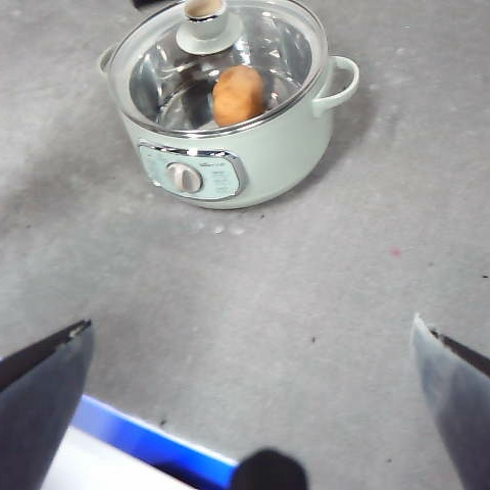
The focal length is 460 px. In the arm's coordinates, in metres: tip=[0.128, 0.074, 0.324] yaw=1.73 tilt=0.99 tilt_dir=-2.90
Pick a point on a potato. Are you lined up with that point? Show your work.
Potato: at (237, 95)
Spot straight below the gripper: (303, 487)
Offset right in the picture ≈ -0.052 m
Offset up in the picture ≈ 0.379 m
Picture right, in the arm's axes = (cos(yaw), sin(yaw)) = (cos(1.73), sin(1.73)) = (-0.159, 0.987)
Picture up, in the arm's axes = (-sin(yaw), cos(yaw)) = (-0.987, -0.159)
Move = offset right · picture right + offset up · picture up = -0.052 · (-0.159, 0.987) + 0.379 · (-0.987, -0.159) = (-0.366, -0.112) m
New position = tip + move = (0.128, 0.074) + (-0.366, -0.112) = (-0.238, -0.038) m
Length of the move = √((-0.366)² + (-0.112)²) = 0.383 m
Lined up (within 0.02 m)? 0.383 ≥ 0.02, so no
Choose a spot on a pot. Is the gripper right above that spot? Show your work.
Pot: at (233, 152)
Spot straight below the gripper: (303, 487)
Offset right in the picture ≈ -0.052 m
Offset up in the picture ≈ 0.283 m
Picture right, in the arm's axes = (cos(yaw), sin(yaw)) = (cos(1.73), sin(1.73)) = (-0.159, 0.987)
Picture up, in the arm's axes = (-sin(yaw), cos(yaw)) = (-0.987, -0.159)
Move = offset right · picture right + offset up · picture up = -0.052 · (-0.159, 0.987) + 0.283 · (-0.987, -0.159) = (-0.271, -0.096) m
New position = tip + move = (0.128, 0.074) + (-0.271, -0.096) = (-0.143, -0.022) m
Length of the move = √((-0.271)² + (-0.096)²) = 0.288 m
Lined up (within 0.02 m)? 0.288 ≥ 0.02, so no
